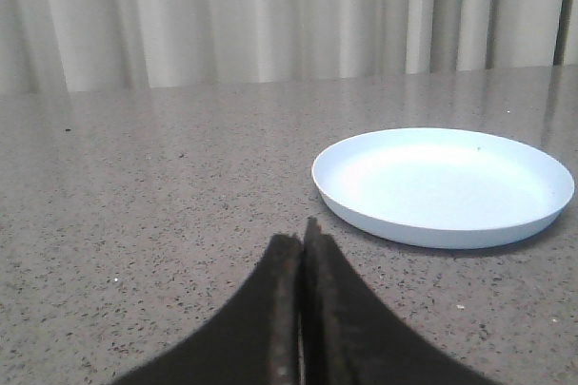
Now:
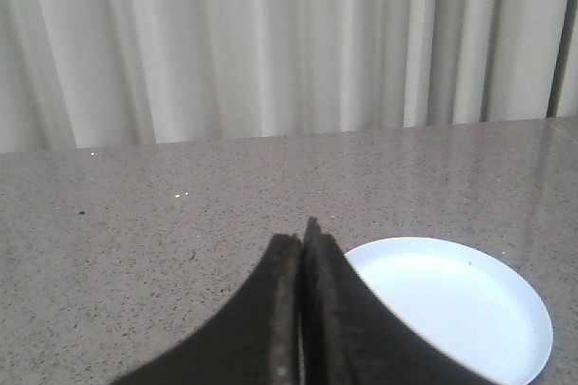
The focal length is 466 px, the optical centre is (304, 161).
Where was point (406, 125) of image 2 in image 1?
[408, 71]
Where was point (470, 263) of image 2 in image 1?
[480, 149]
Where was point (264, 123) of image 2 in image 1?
[261, 69]
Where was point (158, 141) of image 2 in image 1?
[151, 85]
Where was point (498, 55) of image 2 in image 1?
[502, 2]
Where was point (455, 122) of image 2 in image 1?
[460, 69]
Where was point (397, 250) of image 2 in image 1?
[400, 142]
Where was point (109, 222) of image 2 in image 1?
[96, 136]
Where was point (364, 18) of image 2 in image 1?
out of view
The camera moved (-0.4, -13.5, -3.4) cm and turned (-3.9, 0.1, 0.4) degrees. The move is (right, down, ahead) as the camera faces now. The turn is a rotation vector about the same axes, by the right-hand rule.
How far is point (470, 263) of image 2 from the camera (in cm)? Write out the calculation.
Same point in image 1: (480, 149)
Lens distortion: small
Without the rotation = (480, 149) rotated by (3.9, -0.1, -0.4) degrees = (480, 116)
Parallax in y = 116 − 263 = -147 px
Pixels from centre = 116 − 161 = -45 px
Depth = (focal length × move down − pixels from centre × move ahead) / parallax = (466 × (-13.5) − (-45) × (-3.4)) / (-147) = (-6291 − 153) / (-147) = -6444 / (-147) = 43.8 cm
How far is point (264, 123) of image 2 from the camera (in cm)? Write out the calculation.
Same point in image 1: (261, 69)
Lens distortion: small
Without the rotation = (261, 69) rotated by (3.9, -0.1, -0.4) degrees = (259, 36)
Parallax in y = 36 − 123 = -87 px
Pixels from centre = 36 − 161 = -125 px
Depth = (focal length × move down − pixels from centre × move ahead) / parallax = (466 × (-13.5) − (-125) × (-3.4)) / (-87) = (-6291 − 425) / (-87) = -6716 / (-87) = 77.2 cm
